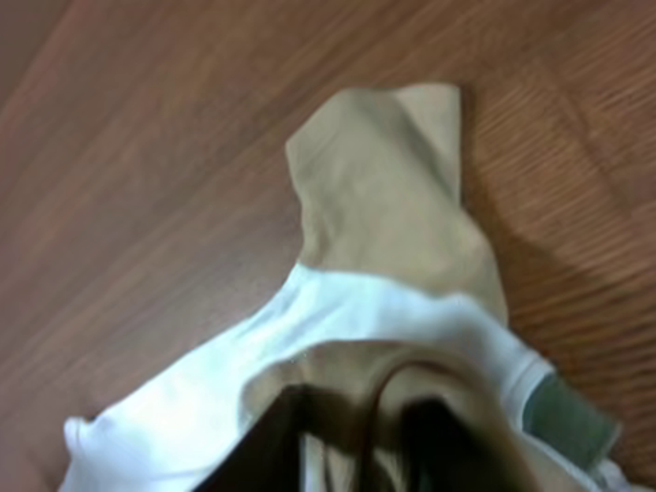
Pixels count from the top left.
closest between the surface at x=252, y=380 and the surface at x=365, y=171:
surface at x=365, y=171
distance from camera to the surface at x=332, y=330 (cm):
16
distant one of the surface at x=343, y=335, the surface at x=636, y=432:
surface at x=343, y=335
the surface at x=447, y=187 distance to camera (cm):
14
